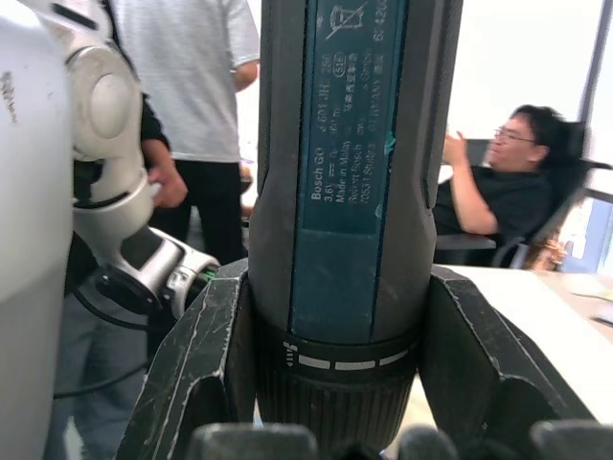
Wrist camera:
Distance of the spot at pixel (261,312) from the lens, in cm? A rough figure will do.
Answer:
The spot at pixel (261,312) is at a depth of 8 centimeters.
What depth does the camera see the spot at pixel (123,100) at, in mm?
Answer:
From the lens, the spot at pixel (123,100) is about 231 millimeters away.
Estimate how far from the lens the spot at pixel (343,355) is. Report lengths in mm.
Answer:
The spot at pixel (343,355) is at a depth of 73 millimeters.
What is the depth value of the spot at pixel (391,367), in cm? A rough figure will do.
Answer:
The spot at pixel (391,367) lies at roughly 8 centimeters from the camera.
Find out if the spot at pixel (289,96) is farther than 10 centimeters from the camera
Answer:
No.
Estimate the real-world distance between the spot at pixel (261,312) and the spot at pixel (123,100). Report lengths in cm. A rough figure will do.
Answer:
The spot at pixel (261,312) and the spot at pixel (123,100) are 21 centimeters apart.
